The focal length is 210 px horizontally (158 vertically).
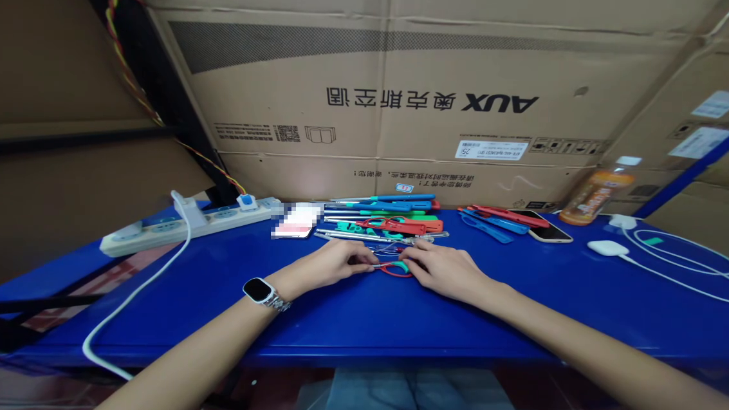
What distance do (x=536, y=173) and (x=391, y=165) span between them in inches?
13.42

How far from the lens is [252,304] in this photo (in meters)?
0.22

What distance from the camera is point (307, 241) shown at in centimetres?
41.7

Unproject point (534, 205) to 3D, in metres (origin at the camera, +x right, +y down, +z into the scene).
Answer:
(0.460, 0.002, 0.525)

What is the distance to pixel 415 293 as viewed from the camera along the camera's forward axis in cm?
28.1

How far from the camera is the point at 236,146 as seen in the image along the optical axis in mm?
472

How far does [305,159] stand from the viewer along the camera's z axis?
479 mm

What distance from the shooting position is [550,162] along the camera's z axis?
0.43m

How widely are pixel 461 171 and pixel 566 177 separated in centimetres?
25.2

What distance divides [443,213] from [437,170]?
0.15 metres

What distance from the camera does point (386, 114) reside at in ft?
1.32

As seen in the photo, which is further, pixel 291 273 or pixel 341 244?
pixel 341 244

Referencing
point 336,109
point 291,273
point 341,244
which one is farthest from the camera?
point 336,109

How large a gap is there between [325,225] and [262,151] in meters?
0.25

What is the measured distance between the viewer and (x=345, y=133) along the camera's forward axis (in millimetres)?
429

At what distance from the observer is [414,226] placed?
433 mm

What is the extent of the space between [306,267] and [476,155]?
1.437 ft

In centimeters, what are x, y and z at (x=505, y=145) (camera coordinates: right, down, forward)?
(29.6, -16.5, 41.7)

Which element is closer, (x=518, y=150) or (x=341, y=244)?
(x=341, y=244)

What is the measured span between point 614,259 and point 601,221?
0.22m

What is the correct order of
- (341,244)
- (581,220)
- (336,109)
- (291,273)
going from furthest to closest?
(581,220) → (336,109) → (341,244) → (291,273)

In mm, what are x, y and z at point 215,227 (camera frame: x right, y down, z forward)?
(-289, 59, 425)
